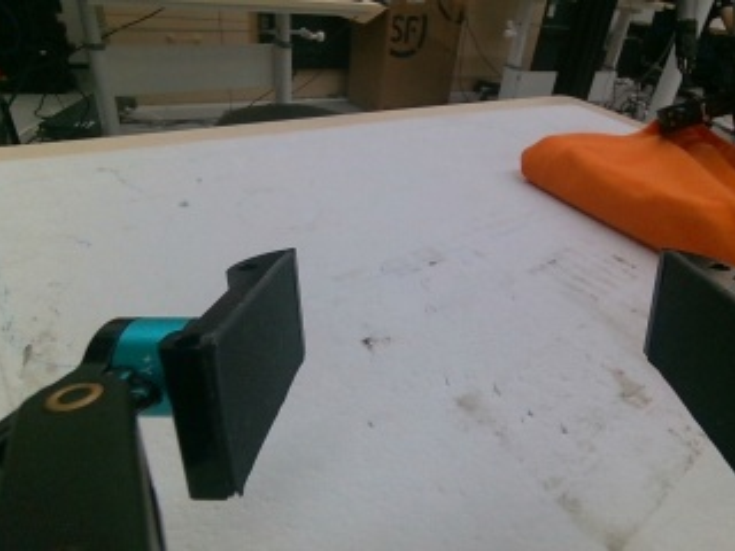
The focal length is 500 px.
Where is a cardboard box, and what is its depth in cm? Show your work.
Position in the image: (405, 44)
Edge pixels: (352, 55), (455, 55)
Apparent size = 455 - 352 = 103 px
Actual size ≈ 56.1 cm
Distance from the camera = focal length × actual size / apparent size = 500 × 56.1 / 103 = 272.3 cm
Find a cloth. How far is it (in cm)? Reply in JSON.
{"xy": [683, 189], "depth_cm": 33.5}
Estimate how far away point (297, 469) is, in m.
0.163
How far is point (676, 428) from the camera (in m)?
0.205
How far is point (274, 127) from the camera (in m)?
0.420
